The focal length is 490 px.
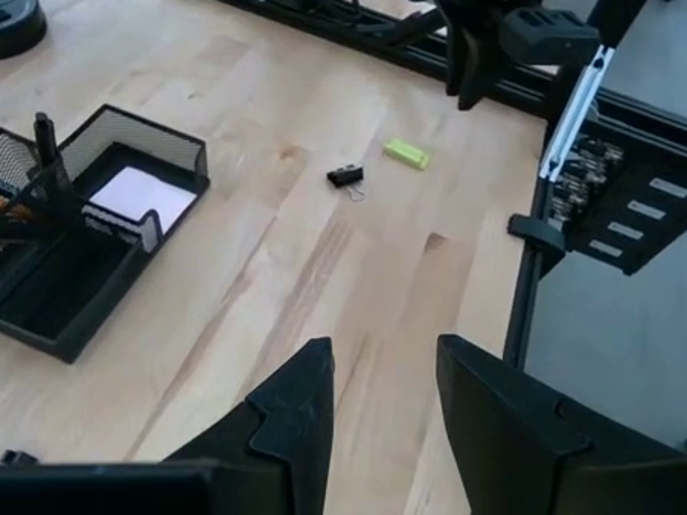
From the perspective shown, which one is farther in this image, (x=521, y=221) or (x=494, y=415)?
(x=521, y=221)

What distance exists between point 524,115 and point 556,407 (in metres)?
0.623

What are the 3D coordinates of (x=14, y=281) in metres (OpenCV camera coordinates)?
(-0.251, 0.018, 0.369)

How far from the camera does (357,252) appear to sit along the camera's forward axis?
45.5cm

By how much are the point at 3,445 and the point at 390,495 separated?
260 millimetres

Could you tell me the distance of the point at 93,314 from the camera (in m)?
0.357

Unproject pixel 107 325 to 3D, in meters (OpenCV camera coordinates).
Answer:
(-0.182, 0.052, 0.375)

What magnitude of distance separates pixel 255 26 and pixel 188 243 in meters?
0.356

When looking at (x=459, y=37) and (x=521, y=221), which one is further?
(x=521, y=221)

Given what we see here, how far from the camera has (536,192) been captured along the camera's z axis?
54.5cm

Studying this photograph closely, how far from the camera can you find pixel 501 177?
0.550 meters

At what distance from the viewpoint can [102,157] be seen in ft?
1.512

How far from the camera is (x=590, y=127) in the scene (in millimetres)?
617

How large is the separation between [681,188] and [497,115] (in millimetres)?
251

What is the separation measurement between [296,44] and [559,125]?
0.336m

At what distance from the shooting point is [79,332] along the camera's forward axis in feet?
1.141

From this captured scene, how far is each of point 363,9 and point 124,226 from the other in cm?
46.3

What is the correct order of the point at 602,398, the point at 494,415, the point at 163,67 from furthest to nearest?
the point at 602,398 → the point at 163,67 → the point at 494,415

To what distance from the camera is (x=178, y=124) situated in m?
0.514

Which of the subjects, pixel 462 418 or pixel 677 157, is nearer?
pixel 462 418

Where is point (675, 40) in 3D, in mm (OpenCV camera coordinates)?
(1787, -1168, 2674)

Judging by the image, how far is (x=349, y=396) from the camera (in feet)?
1.226

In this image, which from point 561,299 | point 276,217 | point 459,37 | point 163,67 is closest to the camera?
point 459,37
